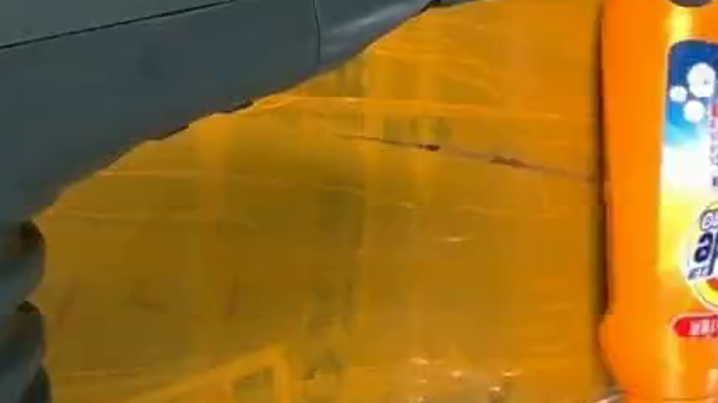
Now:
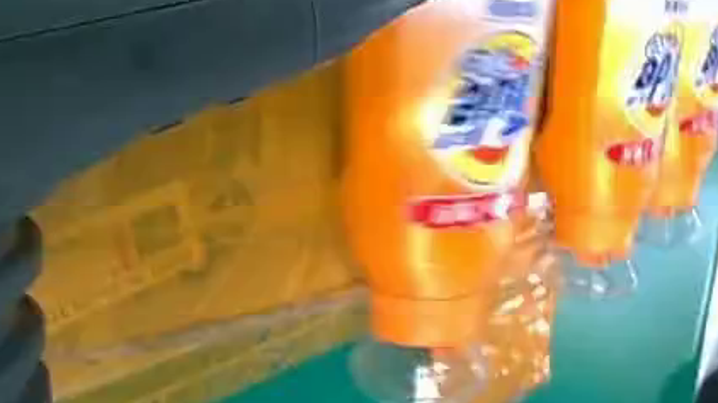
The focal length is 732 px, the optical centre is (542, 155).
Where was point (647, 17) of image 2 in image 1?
[697, 190]
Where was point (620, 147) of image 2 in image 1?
[687, 321]
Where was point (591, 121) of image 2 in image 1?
[656, 294]
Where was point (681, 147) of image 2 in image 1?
out of view
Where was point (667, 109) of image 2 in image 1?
out of view
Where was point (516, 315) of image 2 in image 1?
out of view
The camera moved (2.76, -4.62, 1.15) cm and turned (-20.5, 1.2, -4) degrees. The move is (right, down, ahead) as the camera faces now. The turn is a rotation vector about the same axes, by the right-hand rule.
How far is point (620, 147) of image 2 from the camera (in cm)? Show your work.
Same point in image 1: (687, 321)
Lens distortion: small
With the camera's turn undone = (687, 321) rotated by (20.5, -1.2, 4) degrees = (666, 65)
Disparity in y = 65 - 147 = -82 px
Pixels from centre = 65 - 155 = -90 px
Depth = (focal length * move down - pixels from centre * move ahead) / disparity = (732 * (-4.62) - (-90) * 1.15) / (-82) = (-3381.84 - (-103.5)) / (-82) = -3278.34 / (-82) = 40.0 cm
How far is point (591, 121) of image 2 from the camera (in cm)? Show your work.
Same point in image 1: (656, 294)
Lens distortion: small
With the camera's turn undone = (656, 294) rotated by (20.5, -1.2, 4) degrees = (639, 37)
Disparity in y = 37 - 121 = -84 px
Pixels from centre = 37 - 155 = -118 px
Depth = (focal length * move down - pixels from centre * move ahead) / disparity = (732 * (-4.62) - (-118) * 1.15) / (-84) = (-3381.84 - (-135.7)) / (-84) = -3246.14 / (-84) = 38.6 cm
